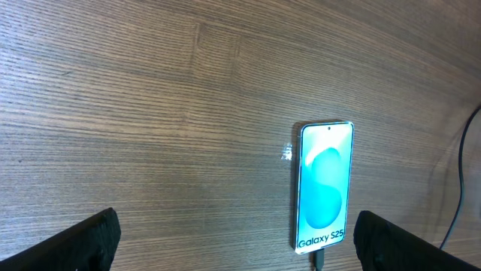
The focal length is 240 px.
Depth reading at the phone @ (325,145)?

It's about 258 mm away.

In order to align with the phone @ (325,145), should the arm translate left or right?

It's right for the phone @ (325,145).

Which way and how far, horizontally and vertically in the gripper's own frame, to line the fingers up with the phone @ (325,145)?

Move the gripper 90 mm right and 50 mm down.

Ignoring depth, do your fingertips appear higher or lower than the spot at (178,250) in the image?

In the image, the fingertips appear higher than the spot at (178,250).

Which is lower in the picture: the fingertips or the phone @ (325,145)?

The fingertips are lower in the picture.

